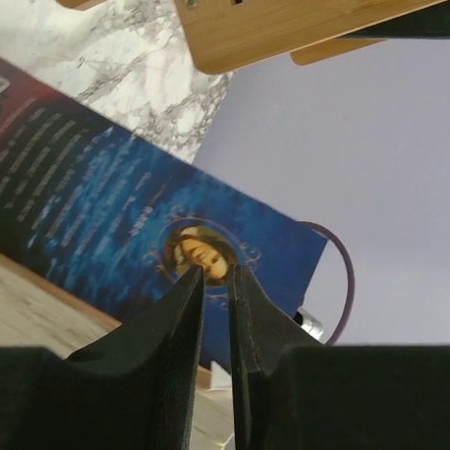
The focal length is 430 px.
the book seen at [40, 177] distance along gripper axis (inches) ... 2
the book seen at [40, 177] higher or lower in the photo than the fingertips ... higher
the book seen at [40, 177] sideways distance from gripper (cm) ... left by 8
